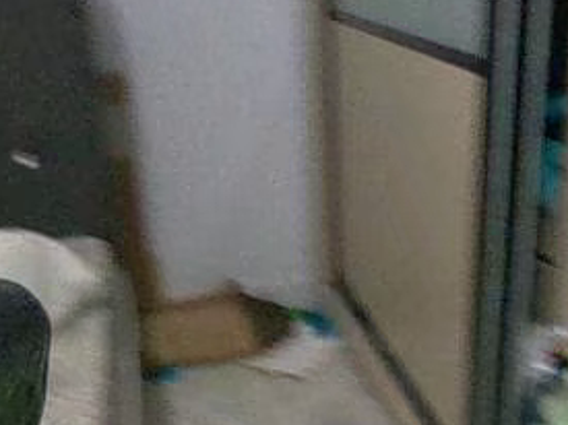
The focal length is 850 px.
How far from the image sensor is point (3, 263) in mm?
1061

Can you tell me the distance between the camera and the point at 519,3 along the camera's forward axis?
3.300 ft

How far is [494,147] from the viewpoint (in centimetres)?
106.1

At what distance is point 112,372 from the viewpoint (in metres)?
1.035

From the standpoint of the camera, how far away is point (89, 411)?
0.919 metres

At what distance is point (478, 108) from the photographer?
3.551 ft

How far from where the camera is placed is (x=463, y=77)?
111.9cm

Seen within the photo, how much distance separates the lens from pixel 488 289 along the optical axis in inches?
44.18
